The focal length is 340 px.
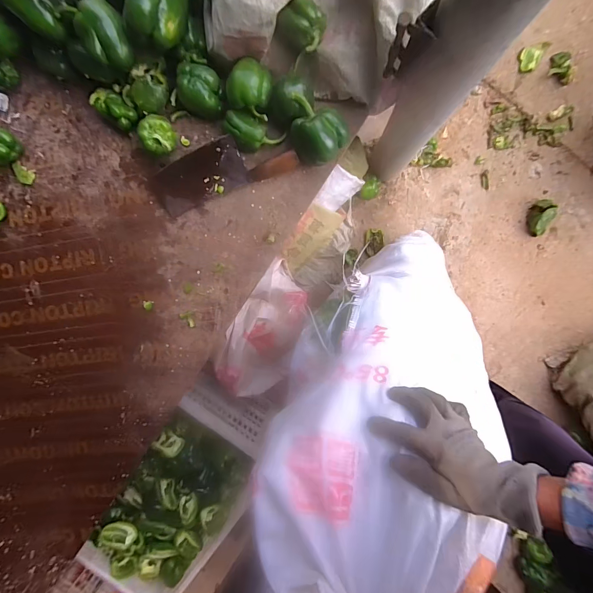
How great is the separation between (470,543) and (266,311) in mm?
572

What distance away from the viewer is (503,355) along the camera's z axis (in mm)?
989

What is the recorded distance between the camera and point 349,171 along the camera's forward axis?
2.570ft

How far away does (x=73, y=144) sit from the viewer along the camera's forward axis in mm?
643

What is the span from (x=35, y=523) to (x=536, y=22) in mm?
1684

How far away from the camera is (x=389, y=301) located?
0.57 m

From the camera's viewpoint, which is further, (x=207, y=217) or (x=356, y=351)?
(x=207, y=217)

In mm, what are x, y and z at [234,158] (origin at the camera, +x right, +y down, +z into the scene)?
(-109, -243, 589)

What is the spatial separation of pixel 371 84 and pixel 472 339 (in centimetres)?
49.6

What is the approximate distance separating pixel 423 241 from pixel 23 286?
887mm

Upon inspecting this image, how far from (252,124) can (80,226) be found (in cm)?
39.7

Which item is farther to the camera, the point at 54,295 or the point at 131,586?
the point at 131,586

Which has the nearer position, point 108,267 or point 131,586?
point 108,267

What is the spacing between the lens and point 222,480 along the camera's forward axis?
2.777ft

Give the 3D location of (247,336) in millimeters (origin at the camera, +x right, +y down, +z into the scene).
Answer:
(-119, 95, 804)

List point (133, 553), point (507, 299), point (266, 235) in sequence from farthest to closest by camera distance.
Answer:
point (507, 299) > point (133, 553) > point (266, 235)

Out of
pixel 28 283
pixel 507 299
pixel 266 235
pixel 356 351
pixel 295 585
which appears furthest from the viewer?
pixel 507 299

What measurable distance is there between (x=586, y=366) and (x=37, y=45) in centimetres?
137.8

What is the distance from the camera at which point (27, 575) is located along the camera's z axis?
0.78 metres

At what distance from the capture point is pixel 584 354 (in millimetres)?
897

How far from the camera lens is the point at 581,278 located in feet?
3.07

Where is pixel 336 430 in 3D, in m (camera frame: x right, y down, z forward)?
(0.050, 0.168, 0.419)

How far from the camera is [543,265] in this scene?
3.076 ft
